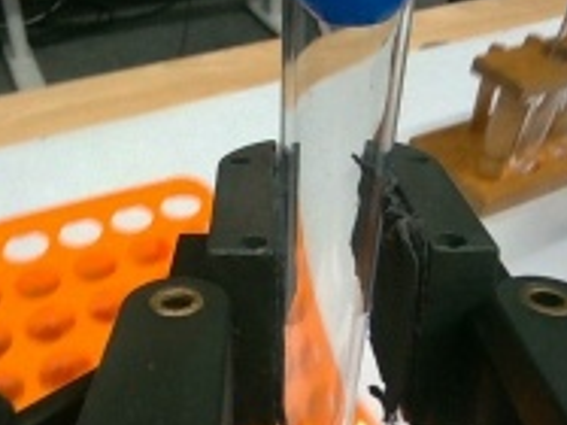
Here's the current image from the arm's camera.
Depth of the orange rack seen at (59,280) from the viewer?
0.257 m
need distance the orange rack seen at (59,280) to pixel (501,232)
0.236 m
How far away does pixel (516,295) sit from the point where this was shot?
0.073 m
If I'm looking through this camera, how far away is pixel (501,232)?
0.368 m
